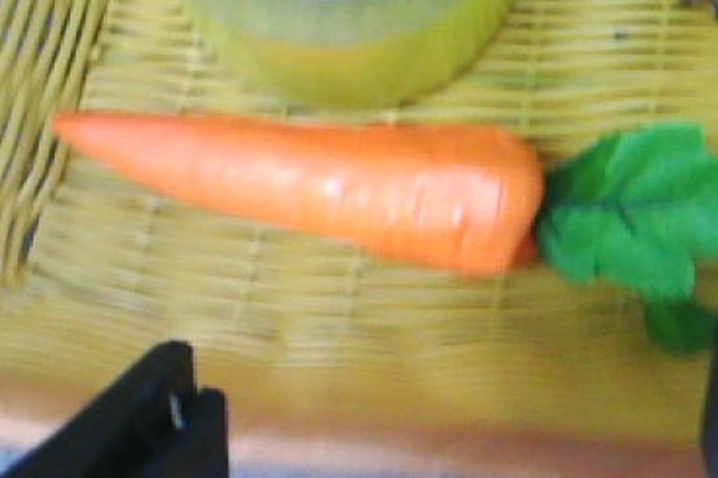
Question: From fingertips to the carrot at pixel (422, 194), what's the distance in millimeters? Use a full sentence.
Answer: Right now, the carrot at pixel (422, 194) is 133 mm from the gripper tips.

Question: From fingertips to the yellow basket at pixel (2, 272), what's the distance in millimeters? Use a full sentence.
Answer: Right now, the yellow basket at pixel (2, 272) is 197 mm from the gripper tips.

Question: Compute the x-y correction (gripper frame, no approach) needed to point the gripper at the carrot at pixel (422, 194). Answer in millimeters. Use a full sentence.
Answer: To center the carrot at pixel (422, 194) on the tool axis, the gripper moves 9 mm to the left and 29 mm down.

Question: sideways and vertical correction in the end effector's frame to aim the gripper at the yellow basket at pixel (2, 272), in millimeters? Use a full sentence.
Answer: The sideways and vertical offset from the gripper's axis to the yellow basket at pixel (2, 272) is 126 mm to the left and 57 mm down.

